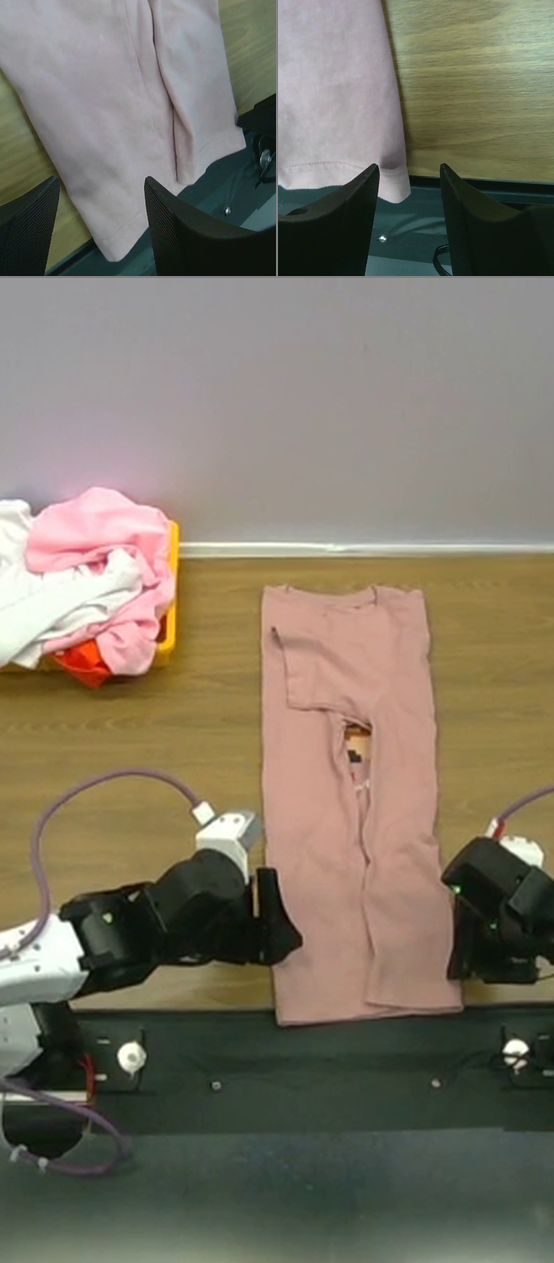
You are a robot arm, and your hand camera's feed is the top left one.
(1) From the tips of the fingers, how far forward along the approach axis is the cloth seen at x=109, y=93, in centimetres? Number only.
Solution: 8.6
